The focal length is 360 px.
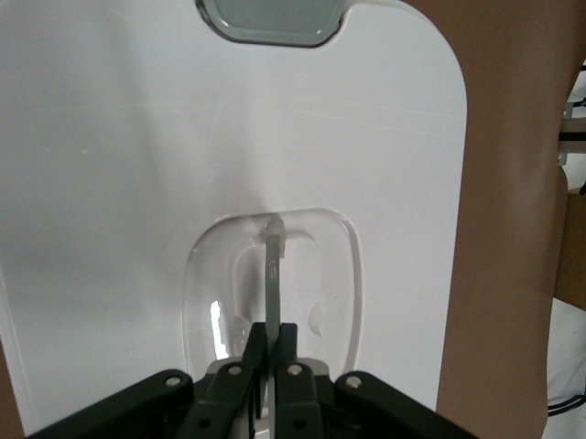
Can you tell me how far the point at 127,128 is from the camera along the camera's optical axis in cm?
14.5

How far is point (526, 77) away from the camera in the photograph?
0.408 metres

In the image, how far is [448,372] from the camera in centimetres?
48.1

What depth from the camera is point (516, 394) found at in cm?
54.7

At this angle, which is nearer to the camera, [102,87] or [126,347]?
[102,87]

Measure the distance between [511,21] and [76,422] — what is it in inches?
19.70

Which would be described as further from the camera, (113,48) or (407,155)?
(407,155)

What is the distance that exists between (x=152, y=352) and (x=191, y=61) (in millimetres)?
136

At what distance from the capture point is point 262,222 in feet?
0.576

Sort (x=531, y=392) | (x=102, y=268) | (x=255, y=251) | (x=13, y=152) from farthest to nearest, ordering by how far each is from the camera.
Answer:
1. (x=531, y=392)
2. (x=255, y=251)
3. (x=102, y=268)
4. (x=13, y=152)

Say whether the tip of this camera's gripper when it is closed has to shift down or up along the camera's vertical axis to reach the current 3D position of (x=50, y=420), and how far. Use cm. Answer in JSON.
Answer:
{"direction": "down", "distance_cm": 2.6}

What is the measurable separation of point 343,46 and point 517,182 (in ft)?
1.223

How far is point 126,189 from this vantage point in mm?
151

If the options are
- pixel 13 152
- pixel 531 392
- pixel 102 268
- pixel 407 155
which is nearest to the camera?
pixel 13 152

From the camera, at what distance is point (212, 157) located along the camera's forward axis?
16.1 cm

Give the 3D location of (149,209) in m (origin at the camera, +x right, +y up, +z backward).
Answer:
(-0.065, 0.006, -0.156)

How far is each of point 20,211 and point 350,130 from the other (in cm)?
14.9

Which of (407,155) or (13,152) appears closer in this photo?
(13,152)

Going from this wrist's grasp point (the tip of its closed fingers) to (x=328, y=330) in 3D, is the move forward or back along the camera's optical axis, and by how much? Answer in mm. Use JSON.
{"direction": "forward", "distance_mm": 43}

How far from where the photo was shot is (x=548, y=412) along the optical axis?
596 millimetres

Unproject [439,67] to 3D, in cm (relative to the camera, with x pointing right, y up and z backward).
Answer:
(7.8, 8.5, -19.1)

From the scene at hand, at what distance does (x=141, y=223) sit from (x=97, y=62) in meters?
0.066

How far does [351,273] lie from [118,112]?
5.53 inches

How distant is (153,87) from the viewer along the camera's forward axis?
145 mm

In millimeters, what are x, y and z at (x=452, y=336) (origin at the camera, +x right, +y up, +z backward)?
(208, -150, -468)

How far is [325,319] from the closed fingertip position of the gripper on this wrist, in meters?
0.049

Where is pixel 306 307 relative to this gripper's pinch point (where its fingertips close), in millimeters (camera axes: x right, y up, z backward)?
(16, 15, -34)
